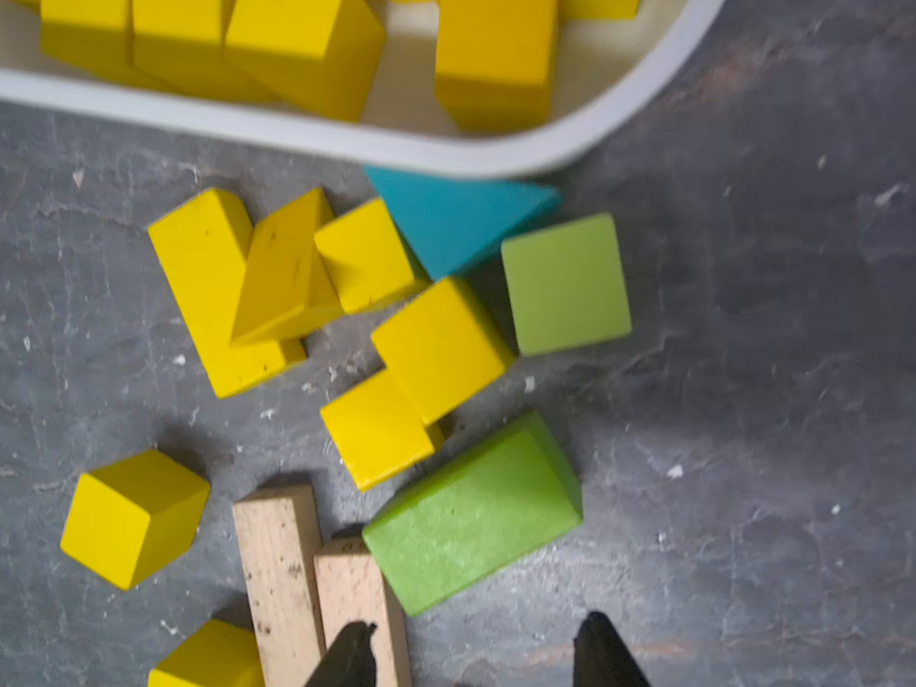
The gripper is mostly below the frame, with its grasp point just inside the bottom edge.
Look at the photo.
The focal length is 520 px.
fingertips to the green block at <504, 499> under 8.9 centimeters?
Yes
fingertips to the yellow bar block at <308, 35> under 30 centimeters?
Yes
